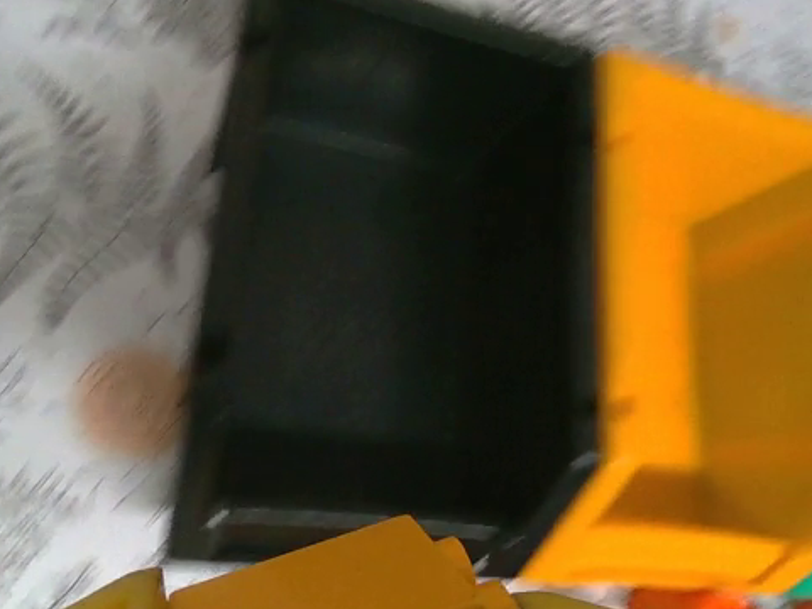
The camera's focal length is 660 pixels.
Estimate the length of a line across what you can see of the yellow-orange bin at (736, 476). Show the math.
Physical size ≈ 17.9 cm
Edges: (692, 585), (762, 105)
Size in the image = √((762 − 692)² + (585 − 105)²) = 485 px
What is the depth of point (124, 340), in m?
0.234
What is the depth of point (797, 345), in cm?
25.9
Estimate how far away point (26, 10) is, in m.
0.244
